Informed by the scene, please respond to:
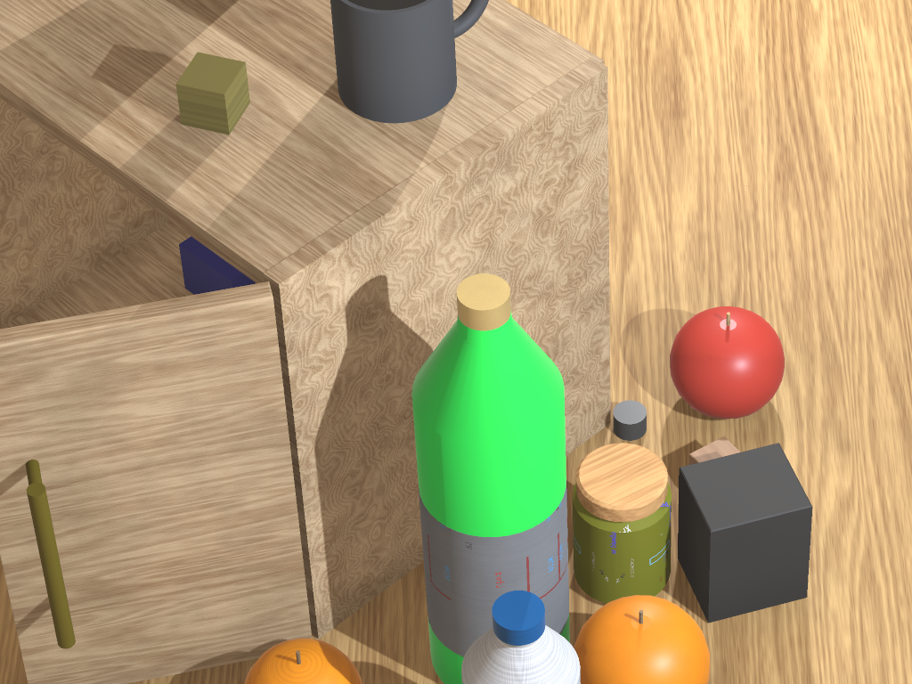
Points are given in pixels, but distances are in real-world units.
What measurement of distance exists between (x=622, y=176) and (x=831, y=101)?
177 mm

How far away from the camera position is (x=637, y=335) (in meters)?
2.12

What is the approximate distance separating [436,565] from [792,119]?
602 millimetres

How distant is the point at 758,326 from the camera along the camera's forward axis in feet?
6.64

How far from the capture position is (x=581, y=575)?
1.94 m

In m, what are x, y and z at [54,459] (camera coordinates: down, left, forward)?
(0.068, 0.232, 1.762)

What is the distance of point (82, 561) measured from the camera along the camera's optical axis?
182.5cm

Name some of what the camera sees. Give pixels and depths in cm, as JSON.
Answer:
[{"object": "bottle", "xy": [489, 474], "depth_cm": 174.4}, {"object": "cap", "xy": [630, 420], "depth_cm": 203.8}]

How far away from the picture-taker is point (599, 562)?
1913mm

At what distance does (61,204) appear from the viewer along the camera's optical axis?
2.11m

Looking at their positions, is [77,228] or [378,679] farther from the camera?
[77,228]

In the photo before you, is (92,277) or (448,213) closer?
(448,213)

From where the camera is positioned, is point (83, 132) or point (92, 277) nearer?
point (83, 132)

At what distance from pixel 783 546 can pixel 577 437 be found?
0.20m

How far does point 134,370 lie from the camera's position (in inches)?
68.01

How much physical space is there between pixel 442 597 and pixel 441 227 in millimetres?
225

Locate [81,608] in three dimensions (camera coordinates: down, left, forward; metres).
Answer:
(0.162, 0.228, 1.854)

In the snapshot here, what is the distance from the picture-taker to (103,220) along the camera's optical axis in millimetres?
2151
